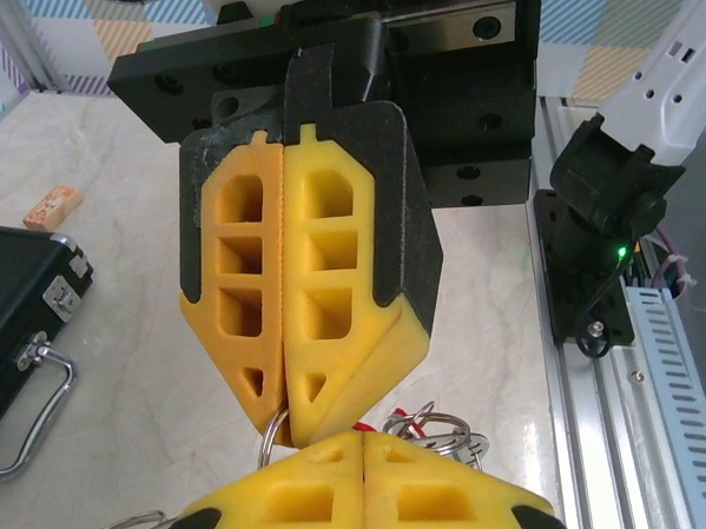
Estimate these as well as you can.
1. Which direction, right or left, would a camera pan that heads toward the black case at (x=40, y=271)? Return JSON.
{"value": "left"}
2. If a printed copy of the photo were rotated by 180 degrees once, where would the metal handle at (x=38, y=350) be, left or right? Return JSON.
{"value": "right"}
